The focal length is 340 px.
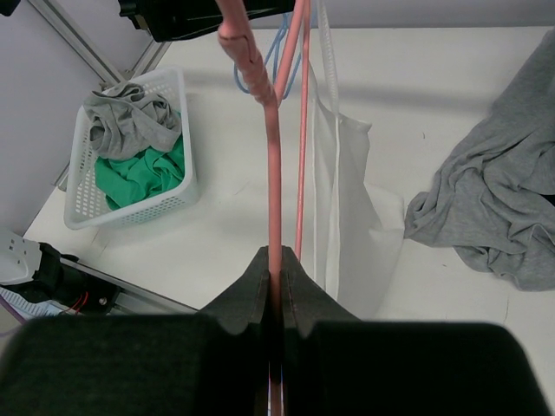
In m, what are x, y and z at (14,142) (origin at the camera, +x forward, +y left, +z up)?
(0.780, 0.616, 0.163)

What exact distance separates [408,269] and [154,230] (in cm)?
48.3

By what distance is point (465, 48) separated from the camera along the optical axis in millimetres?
673

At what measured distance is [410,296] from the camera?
0.500 metres

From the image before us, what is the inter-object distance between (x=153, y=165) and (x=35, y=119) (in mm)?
405

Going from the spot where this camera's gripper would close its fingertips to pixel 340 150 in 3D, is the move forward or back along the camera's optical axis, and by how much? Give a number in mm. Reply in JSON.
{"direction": "forward", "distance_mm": 129}

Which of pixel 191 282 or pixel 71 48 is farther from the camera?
pixel 71 48

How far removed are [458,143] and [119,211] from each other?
1.985ft

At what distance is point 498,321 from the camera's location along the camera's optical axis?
0.457 metres

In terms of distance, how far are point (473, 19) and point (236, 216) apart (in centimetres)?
64.4

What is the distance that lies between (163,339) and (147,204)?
0.591 meters

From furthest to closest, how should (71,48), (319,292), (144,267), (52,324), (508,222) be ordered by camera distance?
1. (71,48)
2. (144,267)
3. (508,222)
4. (319,292)
5. (52,324)

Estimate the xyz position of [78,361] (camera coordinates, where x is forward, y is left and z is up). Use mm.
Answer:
(31, 19, -14)

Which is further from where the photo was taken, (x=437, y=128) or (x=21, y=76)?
(x=21, y=76)

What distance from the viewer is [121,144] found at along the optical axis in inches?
25.60

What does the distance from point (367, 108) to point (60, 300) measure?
68.3 centimetres

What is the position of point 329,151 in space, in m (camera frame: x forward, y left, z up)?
(0.273, -0.041, 0.049)

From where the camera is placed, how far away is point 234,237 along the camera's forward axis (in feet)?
2.056

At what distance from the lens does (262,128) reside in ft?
2.385

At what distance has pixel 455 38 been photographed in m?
0.691

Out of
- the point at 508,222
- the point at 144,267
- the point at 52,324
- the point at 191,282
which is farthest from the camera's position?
the point at 144,267

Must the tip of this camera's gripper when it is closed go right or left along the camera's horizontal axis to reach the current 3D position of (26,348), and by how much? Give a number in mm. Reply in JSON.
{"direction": "left", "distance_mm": 23}

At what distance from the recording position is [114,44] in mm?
938

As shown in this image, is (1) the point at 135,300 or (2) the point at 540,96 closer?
(2) the point at 540,96

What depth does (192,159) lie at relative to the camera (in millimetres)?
604

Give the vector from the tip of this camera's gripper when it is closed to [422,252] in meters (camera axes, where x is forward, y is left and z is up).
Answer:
(0.375, -0.225, -0.045)

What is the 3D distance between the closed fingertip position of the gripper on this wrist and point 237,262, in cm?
46.4
